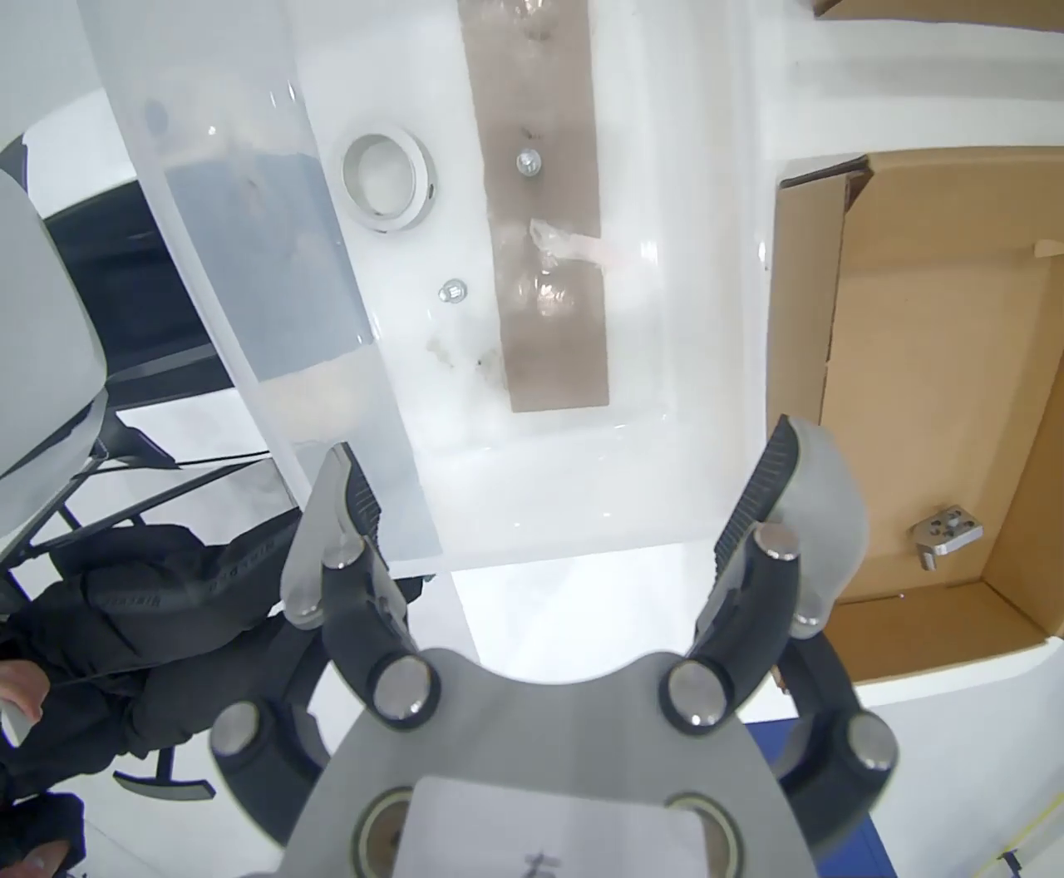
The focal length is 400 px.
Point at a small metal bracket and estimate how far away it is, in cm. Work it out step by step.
Position in the image: (946, 534)
Endpoints: (918, 551), (971, 514)
Apparent size = sqrt((971 - 918)^2 + (551 - 514)^2) = 65 px
Real size ≈ 4.5 cm
Distance from the camera = focal length * real size / apparent size = 400 * 4.5 / 65 = 27.7 cm
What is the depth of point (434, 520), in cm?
29.4
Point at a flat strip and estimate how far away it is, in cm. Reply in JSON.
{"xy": [549, 333], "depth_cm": 23.4}
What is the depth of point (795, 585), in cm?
7.3
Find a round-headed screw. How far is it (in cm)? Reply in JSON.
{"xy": [529, 161], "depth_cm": 19.5}
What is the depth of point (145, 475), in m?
1.165
